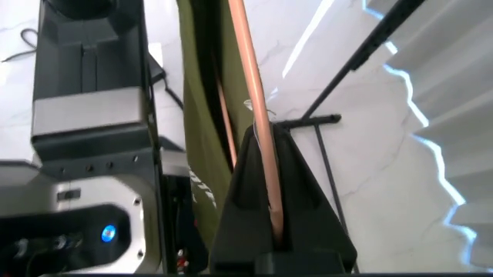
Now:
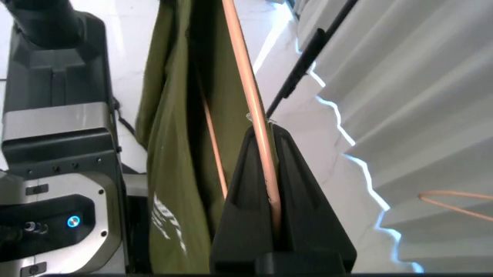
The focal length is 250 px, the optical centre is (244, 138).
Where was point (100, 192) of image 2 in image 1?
[136, 202]
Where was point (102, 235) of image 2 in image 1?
[139, 255]
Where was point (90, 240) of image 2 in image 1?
[126, 261]
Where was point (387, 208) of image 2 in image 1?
[462, 202]
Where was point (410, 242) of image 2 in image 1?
[491, 247]
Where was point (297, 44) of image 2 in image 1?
[365, 0]
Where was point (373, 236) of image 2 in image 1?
[439, 233]
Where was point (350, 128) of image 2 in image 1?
[425, 105]
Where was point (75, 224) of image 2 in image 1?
[110, 237]
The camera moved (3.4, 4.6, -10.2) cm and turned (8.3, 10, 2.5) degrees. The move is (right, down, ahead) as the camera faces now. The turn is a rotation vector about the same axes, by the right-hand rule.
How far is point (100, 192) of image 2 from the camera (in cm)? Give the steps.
Same point in image 1: (136, 202)
Lens distortion: small
With the camera's turn undone = (136, 202) rotated by (-8.3, -10, -2.5) degrees = (76, 258)
Parallax in y = 258 − 192 = 66 px
Pixels from centre = 258 − 138 = 120 px
Depth = (focal length × move down − pixels from centre × move ahead) ÷ parallax = (250 × 4.6 − 120 × (-10.2)) ÷ 66 = (1150 − (-1224)) ÷ 66 = 2374 ÷ 66 = 36.0 cm
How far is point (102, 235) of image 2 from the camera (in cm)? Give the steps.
Same point in image 1: (139, 255)
Lens distortion: small
With the camera's turn undone = (139, 255) rotated by (-8.3, -10, -2.5) degrees = (77, 325)
Parallax in y = 325 − 235 = 90 px
Pixels from centre = 325 − 138 = 187 px
Depth = (focal length × move down − pixels from centre × move ahead) ÷ parallax = (250 × 4.6 − 187 × (-10.2)) ÷ 90 = (1150 − (-1907.4)) ÷ 90 = 3057.4 ÷ 90 = 34.0 cm
